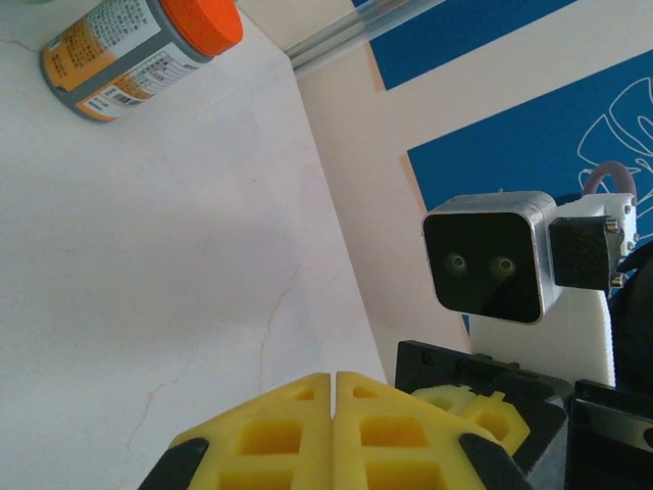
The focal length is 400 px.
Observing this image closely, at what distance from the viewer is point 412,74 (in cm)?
66.0

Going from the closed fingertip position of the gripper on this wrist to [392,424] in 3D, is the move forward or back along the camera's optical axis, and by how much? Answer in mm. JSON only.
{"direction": "back", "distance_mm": 22}

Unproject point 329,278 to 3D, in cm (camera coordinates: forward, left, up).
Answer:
(51.9, -0.3, -4.4)

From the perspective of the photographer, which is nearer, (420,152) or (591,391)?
(591,391)

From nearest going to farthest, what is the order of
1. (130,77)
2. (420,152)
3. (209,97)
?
(130,77)
(209,97)
(420,152)

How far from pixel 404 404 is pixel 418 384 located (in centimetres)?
9.4

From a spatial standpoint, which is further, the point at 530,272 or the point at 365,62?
the point at 365,62

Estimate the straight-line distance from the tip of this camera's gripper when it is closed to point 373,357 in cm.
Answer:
50.0

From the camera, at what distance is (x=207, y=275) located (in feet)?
1.00

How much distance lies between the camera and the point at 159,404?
230 mm

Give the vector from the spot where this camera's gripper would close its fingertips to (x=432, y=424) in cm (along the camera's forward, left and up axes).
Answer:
(-2.6, -1.6, 0.4)

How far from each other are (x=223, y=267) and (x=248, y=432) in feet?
0.88

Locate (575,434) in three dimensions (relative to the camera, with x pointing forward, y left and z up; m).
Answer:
(0.133, -0.084, -0.064)

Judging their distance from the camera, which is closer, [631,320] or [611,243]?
[611,243]

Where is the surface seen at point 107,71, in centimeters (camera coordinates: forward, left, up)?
(22.1, 12.2, 9.6)

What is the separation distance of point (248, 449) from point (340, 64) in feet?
2.39

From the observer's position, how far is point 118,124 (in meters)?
0.27

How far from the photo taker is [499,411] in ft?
0.39

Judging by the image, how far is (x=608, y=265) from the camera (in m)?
0.12

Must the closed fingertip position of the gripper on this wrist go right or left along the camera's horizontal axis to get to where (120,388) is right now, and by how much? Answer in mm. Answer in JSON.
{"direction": "left", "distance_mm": 111}

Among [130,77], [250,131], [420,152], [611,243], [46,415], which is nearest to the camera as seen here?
[611,243]

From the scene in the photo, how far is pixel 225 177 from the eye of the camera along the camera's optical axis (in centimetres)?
37.5

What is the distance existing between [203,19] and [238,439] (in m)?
0.21

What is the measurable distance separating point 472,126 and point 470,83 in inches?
2.72

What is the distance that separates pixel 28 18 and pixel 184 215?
147 mm

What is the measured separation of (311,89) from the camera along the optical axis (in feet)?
2.36

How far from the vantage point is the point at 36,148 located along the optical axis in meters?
0.21
